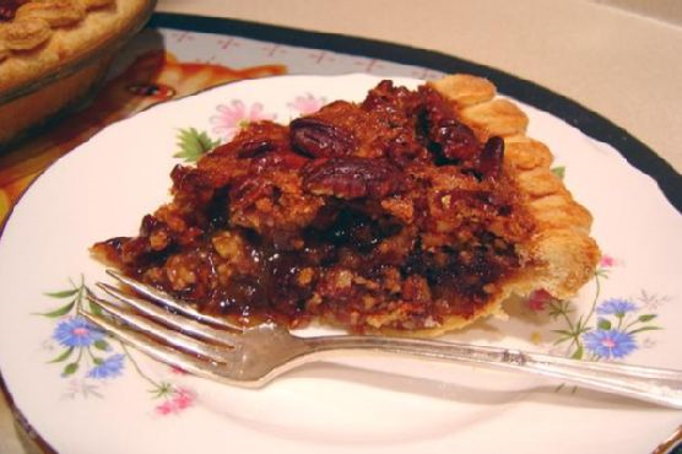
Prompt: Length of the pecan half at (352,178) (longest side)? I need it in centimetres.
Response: roughly 2.4 centimetres

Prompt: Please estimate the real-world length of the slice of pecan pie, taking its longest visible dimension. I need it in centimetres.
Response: roughly 12.4 centimetres

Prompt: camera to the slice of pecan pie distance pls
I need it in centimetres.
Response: roughly 27.7 centimetres

